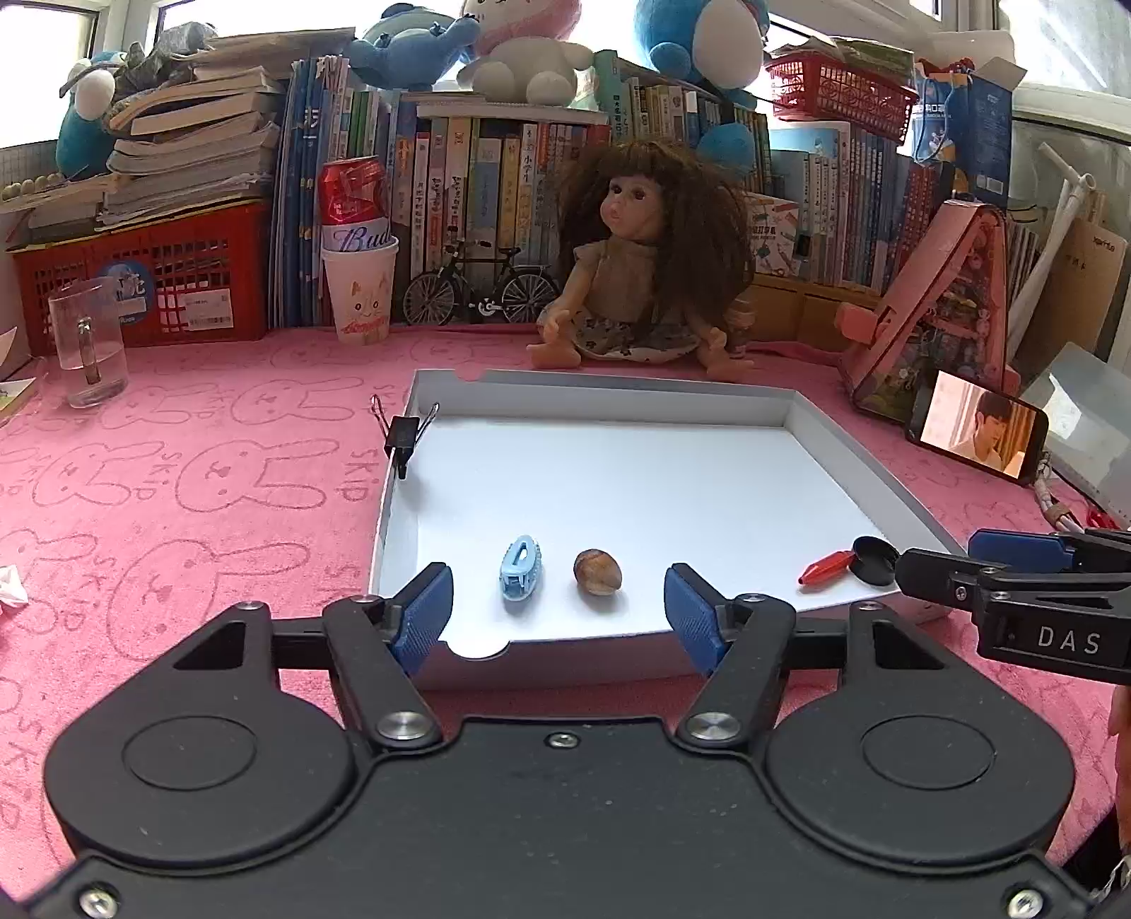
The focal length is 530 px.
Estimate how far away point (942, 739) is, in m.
0.05
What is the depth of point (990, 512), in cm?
33.0
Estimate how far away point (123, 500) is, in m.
0.23
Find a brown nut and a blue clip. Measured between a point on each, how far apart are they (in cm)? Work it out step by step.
Brown nut: at (594, 569), depth ≈ 22.4 cm
Blue clip: at (520, 569), depth ≈ 22.1 cm
Gap in the image plane ≈ 3.2 cm
Depth gap = 22.4 − 22.1 = 0.3 cm
Distance = √(gap in the image plane² + depth gap²) = √(3.2² + 0.3²) = 3.2 cm
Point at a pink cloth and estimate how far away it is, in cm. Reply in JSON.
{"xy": [230, 480], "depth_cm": 27.0}
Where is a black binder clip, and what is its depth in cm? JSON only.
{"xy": [406, 429], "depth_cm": 27.2}
